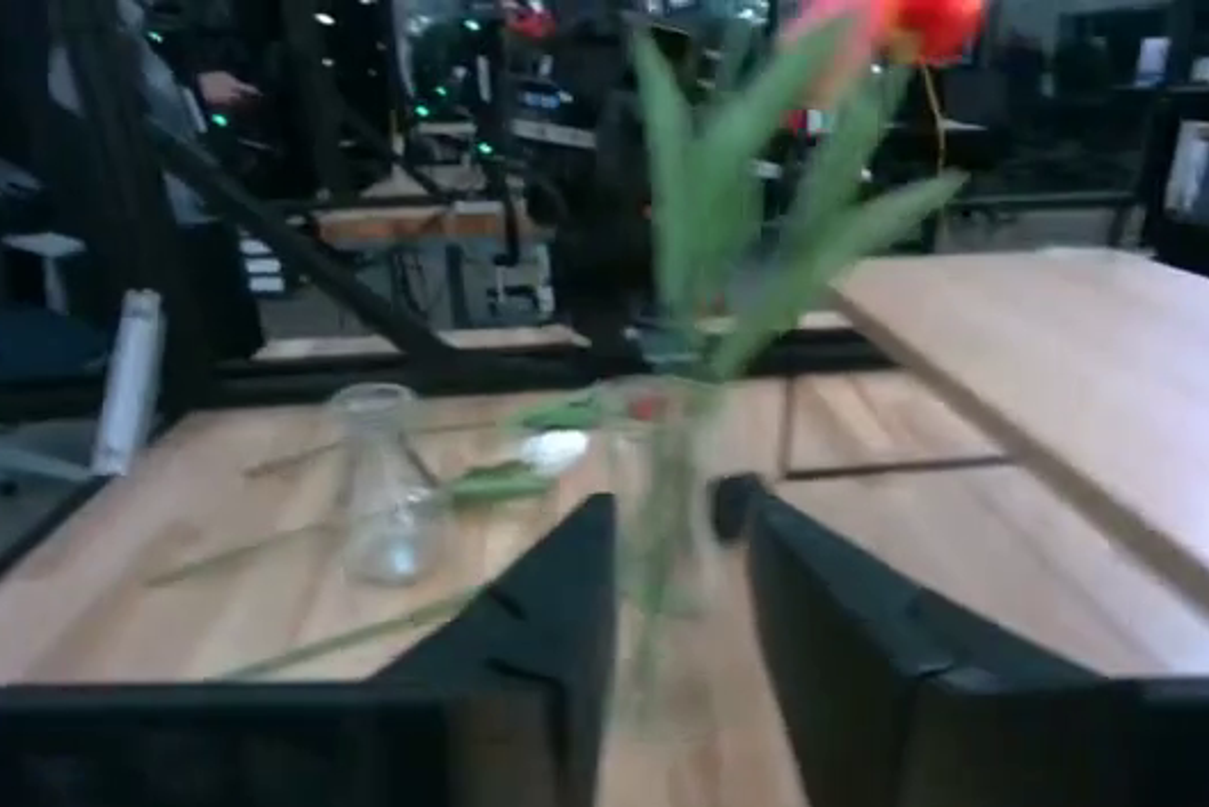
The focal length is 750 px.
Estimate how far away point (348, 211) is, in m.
1.61
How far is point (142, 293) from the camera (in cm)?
58.4
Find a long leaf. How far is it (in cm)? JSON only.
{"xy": [878, 225], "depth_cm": 24.7}
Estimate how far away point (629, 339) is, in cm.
64.4
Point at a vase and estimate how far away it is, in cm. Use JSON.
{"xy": [391, 494], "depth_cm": 41.6}
